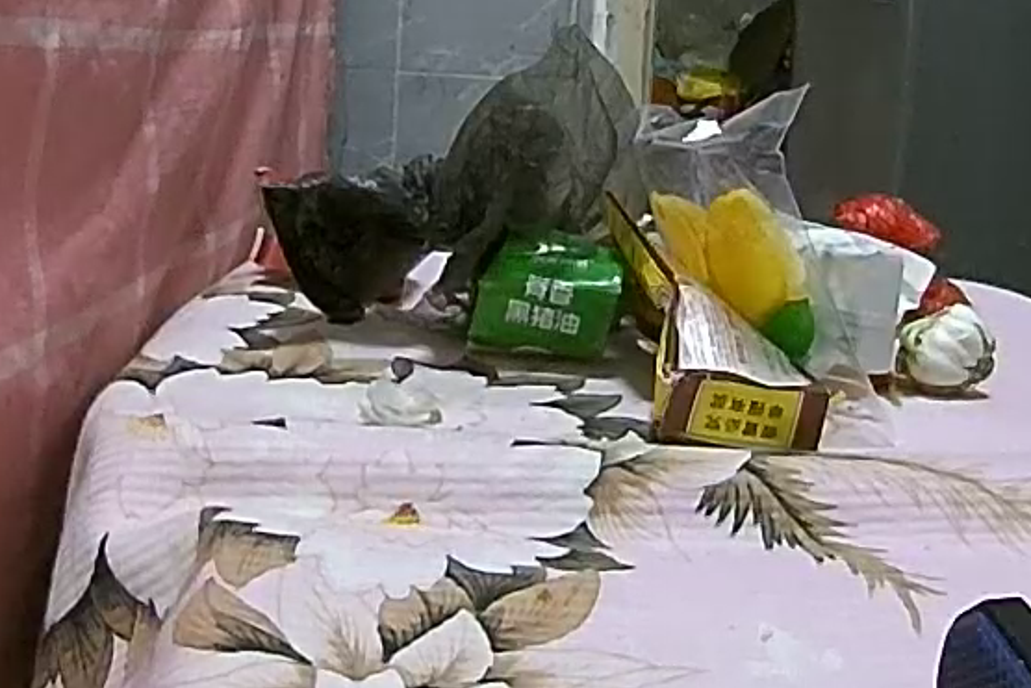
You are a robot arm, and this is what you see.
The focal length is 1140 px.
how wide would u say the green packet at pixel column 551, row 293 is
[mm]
53
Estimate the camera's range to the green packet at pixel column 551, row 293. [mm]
423
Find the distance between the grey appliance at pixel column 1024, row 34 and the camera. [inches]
46.6
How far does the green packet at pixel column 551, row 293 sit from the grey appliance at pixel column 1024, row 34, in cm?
103.1
